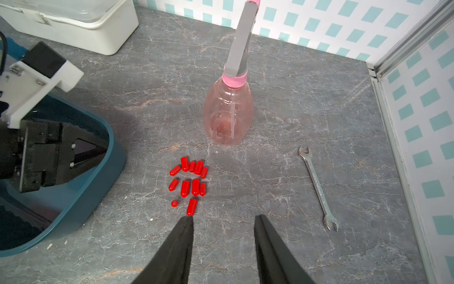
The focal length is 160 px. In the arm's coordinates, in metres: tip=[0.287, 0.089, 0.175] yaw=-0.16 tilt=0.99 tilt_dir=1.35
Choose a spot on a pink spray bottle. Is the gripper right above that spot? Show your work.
Pink spray bottle: at (229, 103)
Where the gripper would land: (214, 232)
Error right in the picture ≈ 0.011 m
Error up in the picture ≈ 0.145 m
Picture right, in the arm's axes = (cos(yaw), sin(yaw)) = (cos(-0.16), sin(-0.16)) = (0.987, -0.159)
Picture up, in the arm's axes = (-sin(yaw), cos(yaw)) = (0.159, 0.987)
Move = error right × picture right + error up × picture up = 0.011 × (0.987, -0.159) + 0.145 × (0.159, 0.987) = (0.034, 0.141) m
Target = tip + move = (0.287, 0.089) + (0.034, 0.141) = (0.321, 0.230) m
Length of the move = √(0.034² + 0.141²) = 0.145 m
Lined up (within 0.02 m)? 0.145 ≥ 0.02, so no
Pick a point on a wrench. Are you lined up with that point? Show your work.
Wrench: at (330, 221)
Where the gripper would land: (214, 232)
Error right in the picture ≈ 0.188 m
Error up in the picture ≈ 0.016 m
Picture right, in the arm's axes = (cos(yaw), sin(yaw)) = (cos(-0.16), sin(-0.16)) = (0.987, -0.159)
Picture up, in the arm's axes = (-sin(yaw), cos(yaw)) = (0.159, 0.987)
Move = error right × picture right + error up × picture up = 0.188 × (0.987, -0.159) + 0.016 × (0.159, 0.987) = (0.188, -0.014) m
Target = tip + move = (0.287, 0.089) + (0.188, -0.014) = (0.475, 0.075) m
Length of the move = √(0.188² + (-0.014)²) = 0.189 m
Lined up (within 0.02 m)? 0.189 ≥ 0.02, so no
